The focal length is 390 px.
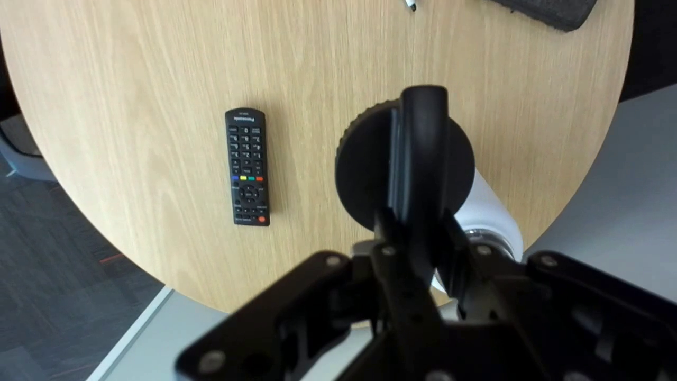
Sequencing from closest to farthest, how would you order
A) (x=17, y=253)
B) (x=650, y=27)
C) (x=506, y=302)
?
1. (x=506, y=302)
2. (x=650, y=27)
3. (x=17, y=253)

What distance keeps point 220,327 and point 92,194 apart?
23.02 inches

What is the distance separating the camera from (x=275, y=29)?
1.533 ft

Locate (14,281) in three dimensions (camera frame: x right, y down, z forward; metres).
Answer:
(-1.348, 0.367, 1.598)

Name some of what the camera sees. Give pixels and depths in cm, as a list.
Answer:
- flask (484, 206): 33.6 cm
- black lid (365, 164): 17.9 cm
- black remote (247, 169): 50.6 cm

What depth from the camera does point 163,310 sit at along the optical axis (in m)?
1.018

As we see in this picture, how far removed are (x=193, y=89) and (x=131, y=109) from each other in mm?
94

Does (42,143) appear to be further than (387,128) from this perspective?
Yes

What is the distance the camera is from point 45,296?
1613 millimetres

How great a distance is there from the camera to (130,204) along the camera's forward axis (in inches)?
22.43

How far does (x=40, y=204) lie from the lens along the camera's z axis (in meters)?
1.445

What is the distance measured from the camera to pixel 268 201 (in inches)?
21.70

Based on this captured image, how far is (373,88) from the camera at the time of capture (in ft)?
1.584

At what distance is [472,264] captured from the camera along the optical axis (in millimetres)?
123

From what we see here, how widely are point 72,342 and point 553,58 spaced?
205.9 centimetres

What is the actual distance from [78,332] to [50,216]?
0.557 meters

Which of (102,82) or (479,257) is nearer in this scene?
(479,257)

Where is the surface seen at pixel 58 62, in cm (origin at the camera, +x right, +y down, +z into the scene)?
(-37.1, -17.0, 50.8)
